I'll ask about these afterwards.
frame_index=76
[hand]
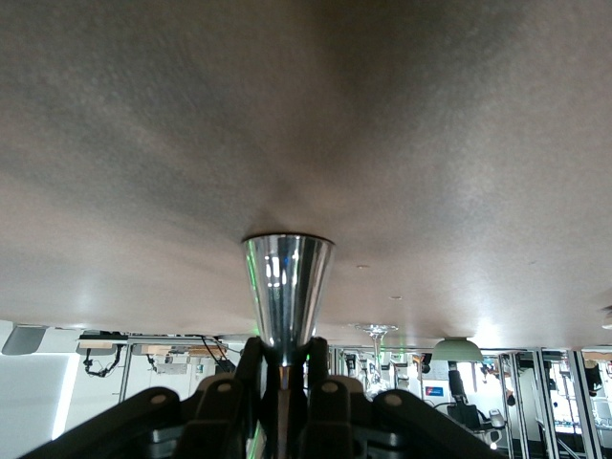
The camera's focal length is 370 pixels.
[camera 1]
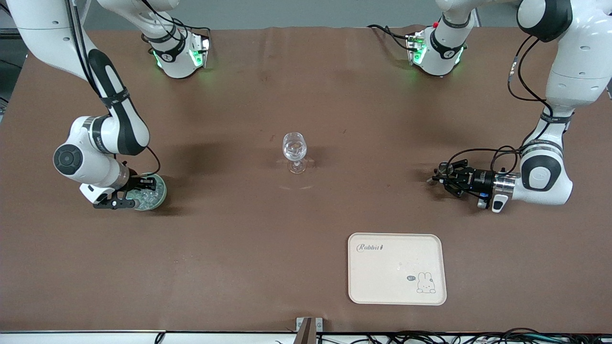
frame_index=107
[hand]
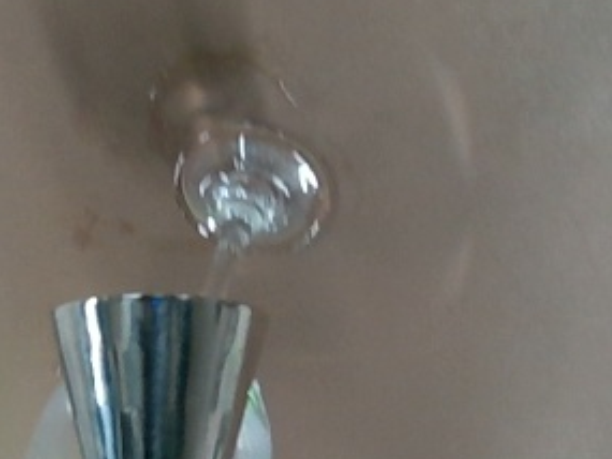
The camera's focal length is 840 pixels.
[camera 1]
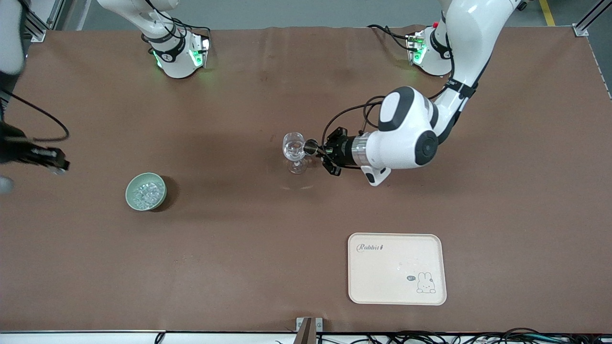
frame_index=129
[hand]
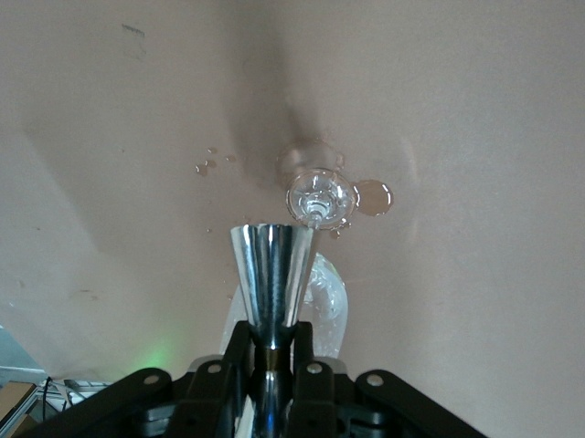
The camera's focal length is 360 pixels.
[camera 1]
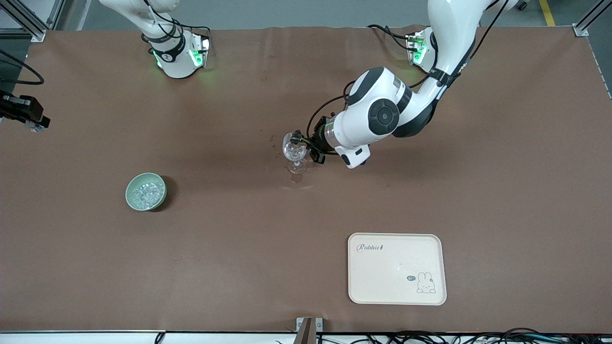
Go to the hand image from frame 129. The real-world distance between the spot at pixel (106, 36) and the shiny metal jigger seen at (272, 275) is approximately 28.3 cm.
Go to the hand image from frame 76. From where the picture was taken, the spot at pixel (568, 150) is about 8.3 cm away.
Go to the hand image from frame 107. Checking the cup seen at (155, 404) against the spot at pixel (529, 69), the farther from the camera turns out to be the spot at pixel (529, 69).
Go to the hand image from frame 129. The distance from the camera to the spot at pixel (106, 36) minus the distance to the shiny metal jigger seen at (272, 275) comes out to 15.5 cm.
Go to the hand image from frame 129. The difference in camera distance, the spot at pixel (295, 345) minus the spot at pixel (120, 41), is -16.2 cm.
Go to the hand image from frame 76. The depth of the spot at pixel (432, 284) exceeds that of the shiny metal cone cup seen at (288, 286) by 9.4 cm.
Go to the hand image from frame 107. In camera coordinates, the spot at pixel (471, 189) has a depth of 34.3 cm.
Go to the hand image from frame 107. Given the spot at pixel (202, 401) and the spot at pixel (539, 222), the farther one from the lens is the spot at pixel (539, 222).
